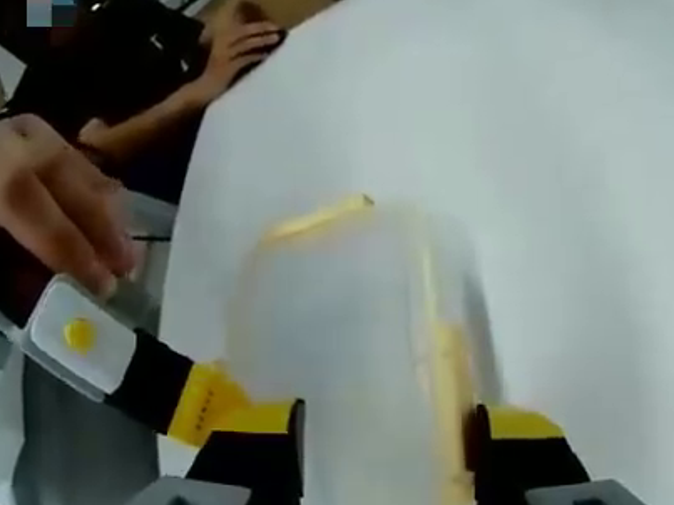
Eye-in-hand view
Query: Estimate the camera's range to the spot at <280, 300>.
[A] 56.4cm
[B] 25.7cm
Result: B
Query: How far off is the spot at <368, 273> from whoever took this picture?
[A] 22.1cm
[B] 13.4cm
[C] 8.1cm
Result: A
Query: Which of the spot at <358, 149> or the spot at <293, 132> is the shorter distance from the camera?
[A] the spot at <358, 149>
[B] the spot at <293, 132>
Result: A
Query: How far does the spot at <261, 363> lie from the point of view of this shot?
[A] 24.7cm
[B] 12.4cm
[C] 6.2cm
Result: A
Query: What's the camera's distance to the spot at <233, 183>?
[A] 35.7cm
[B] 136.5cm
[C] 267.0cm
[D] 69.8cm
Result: A
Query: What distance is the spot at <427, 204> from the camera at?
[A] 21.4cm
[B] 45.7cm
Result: A
